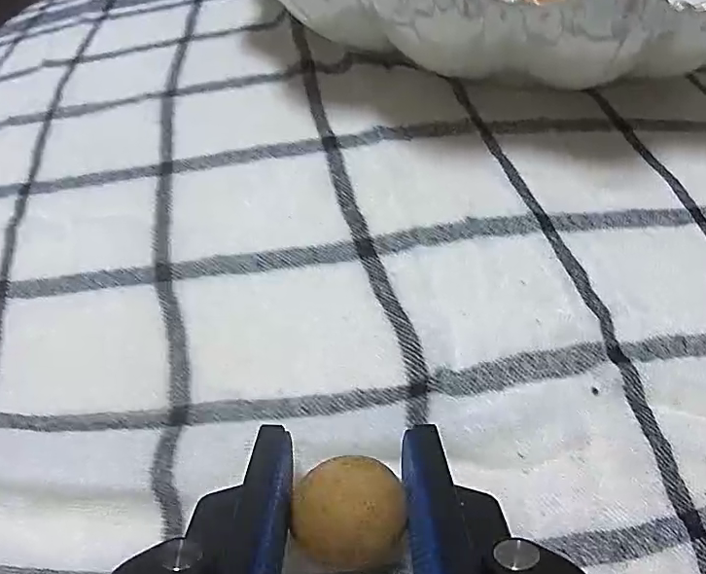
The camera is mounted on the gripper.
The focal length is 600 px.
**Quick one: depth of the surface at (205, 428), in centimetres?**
14.1 centimetres.

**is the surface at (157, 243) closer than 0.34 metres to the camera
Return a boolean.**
True

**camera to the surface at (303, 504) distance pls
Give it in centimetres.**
10.7 centimetres.

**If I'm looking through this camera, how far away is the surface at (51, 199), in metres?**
0.204 metres.

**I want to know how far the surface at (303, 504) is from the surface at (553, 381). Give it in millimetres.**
73 millimetres.

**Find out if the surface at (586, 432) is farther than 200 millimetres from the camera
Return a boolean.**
False

